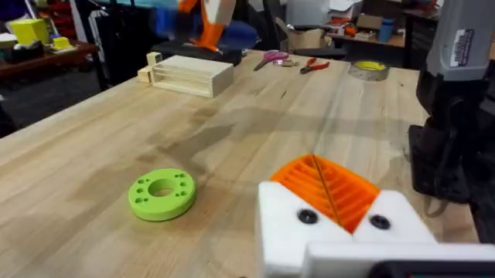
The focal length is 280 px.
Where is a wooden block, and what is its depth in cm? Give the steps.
Pixel: (189, 76)
Opposite edges: (151, 70), (232, 82)
Span in the image = sqrt((232 - 151)**2 + (82 - 70)**2) = 82 px
Physical span ~ 21.3 cm
Depth = focal length * physical span / span in the image = 280 * 21.3 / 82 = 72.7 cm
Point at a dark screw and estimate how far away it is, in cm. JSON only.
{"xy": [306, 215], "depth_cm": 11.2}
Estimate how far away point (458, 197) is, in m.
0.392
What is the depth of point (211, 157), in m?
0.479
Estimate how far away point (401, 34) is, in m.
1.921
